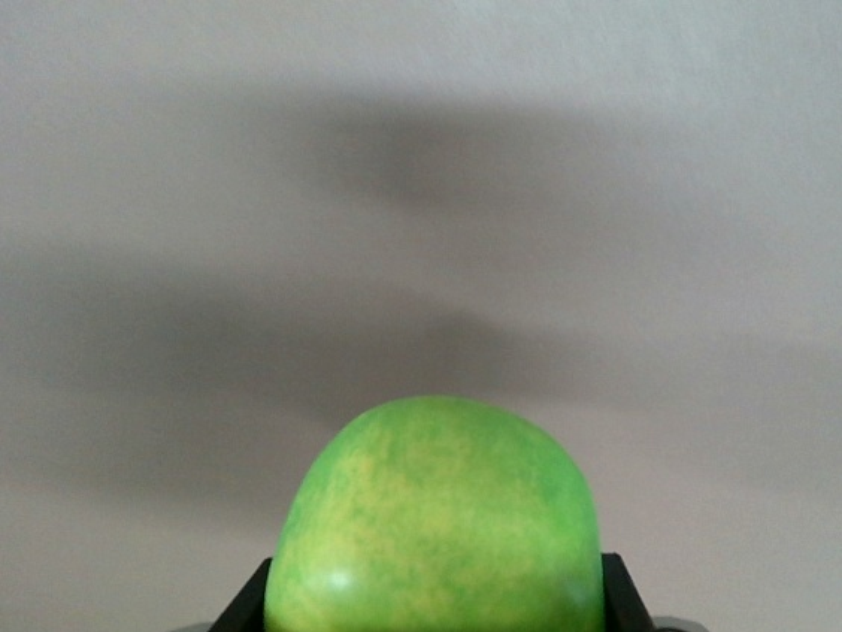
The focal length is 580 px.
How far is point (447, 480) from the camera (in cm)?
11.2
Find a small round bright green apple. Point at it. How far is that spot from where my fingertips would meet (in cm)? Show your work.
Where the fingertips would meet: at (443, 571), depth ≈ 16.4 cm
Small round bright green apple: at (436, 589), depth ≈ 10.3 cm
Forward = object depth - fingertip depth = 10.3 - 16.4 = -6.1 cm
Right of the fingertips ≈ 0.3 cm
Down from the fingertips ≈ -1.9 cm
Straight-line distance = √(forward² + right² + down²) = √((-6.1)² + 0.3² + (-1.9)²) = 6.4 cm
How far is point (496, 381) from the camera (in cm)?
28.7
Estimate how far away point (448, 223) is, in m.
0.253
